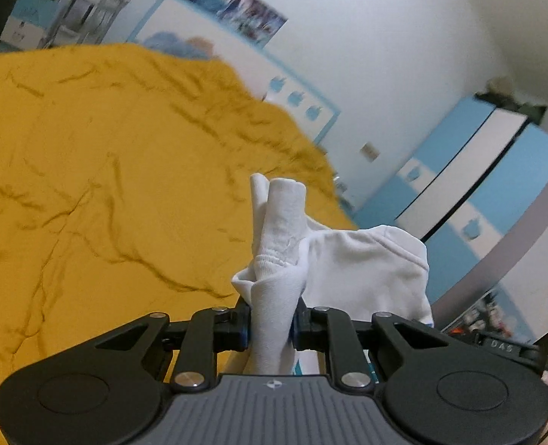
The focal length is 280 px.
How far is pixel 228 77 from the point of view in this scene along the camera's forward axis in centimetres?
141.9

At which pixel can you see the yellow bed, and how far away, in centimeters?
(101, 174), 42.6 centimeters

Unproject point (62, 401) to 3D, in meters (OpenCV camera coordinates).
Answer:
(-0.049, 0.041, 0.042)

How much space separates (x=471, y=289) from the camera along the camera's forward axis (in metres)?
1.60

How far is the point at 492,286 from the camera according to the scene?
163.6 cm

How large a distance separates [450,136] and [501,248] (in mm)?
1160

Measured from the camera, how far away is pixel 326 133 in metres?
2.17

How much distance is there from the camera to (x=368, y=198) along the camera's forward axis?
2589 millimetres

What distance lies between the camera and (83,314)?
0.23 meters

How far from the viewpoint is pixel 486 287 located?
1631 mm

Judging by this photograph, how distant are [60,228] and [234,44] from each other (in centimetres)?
184.8

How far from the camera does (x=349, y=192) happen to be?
2505 mm

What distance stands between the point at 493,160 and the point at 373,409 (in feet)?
7.83

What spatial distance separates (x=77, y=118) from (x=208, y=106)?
88.0cm

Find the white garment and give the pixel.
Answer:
[363,265]

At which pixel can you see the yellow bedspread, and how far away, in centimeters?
(82, 174), 38.7 centimeters

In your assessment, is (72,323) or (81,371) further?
(72,323)

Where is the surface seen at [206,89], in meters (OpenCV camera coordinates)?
(-0.341, -0.681, 1.303)

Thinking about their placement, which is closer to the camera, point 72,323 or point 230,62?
point 72,323

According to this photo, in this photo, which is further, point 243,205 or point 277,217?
point 243,205
